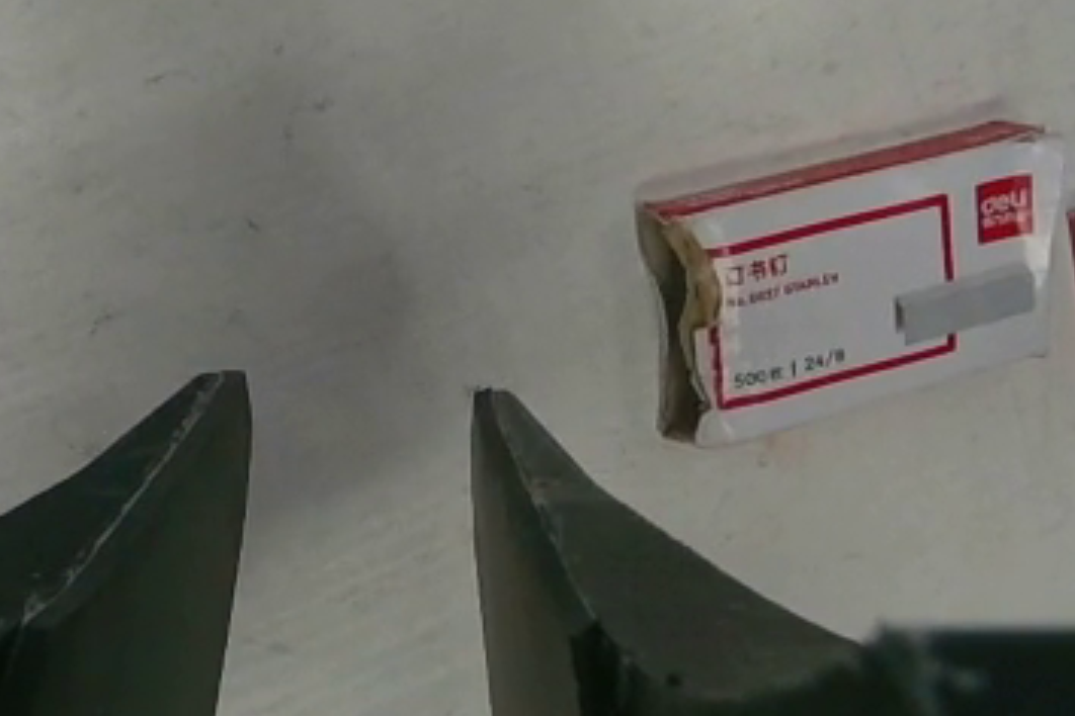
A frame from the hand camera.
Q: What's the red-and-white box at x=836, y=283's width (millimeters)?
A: approximately 38 mm
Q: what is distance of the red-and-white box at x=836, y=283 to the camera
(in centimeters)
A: approximately 18.1 cm
